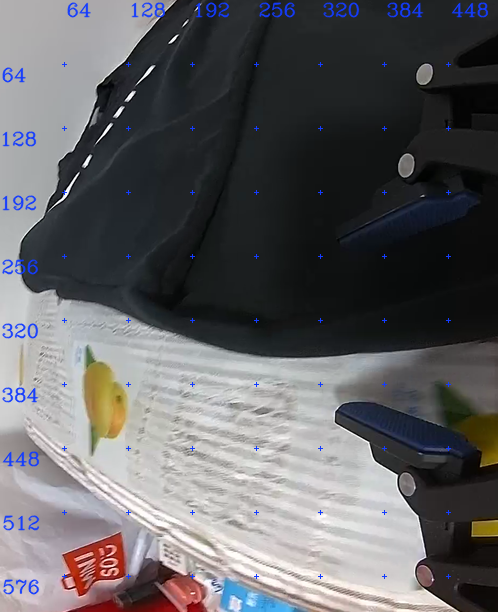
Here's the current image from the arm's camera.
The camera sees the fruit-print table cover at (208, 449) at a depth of 163 millimeters.
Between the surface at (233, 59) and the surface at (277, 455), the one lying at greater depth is the surface at (233, 59).
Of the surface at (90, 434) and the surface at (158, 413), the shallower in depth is the surface at (158, 413).
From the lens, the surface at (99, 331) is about 247 millimeters away.
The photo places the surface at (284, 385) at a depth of 147 millimeters.
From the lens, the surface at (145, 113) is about 274 millimeters away.
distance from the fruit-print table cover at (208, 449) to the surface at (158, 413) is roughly 44 millimeters
